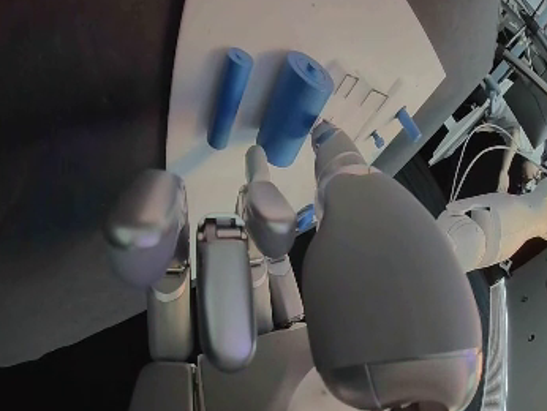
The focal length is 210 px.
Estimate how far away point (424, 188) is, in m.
2.170
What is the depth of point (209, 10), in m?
0.075
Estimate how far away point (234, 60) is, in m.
0.090
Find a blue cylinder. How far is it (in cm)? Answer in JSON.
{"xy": [239, 65], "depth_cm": 9.1}
